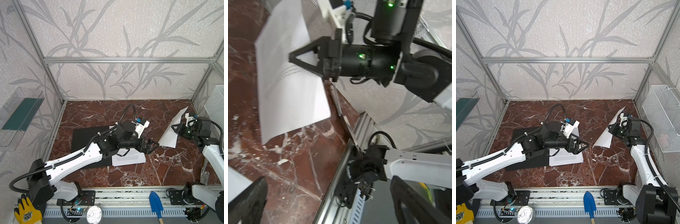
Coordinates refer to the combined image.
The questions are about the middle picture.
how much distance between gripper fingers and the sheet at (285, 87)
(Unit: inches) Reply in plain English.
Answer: Approximately 8 in.
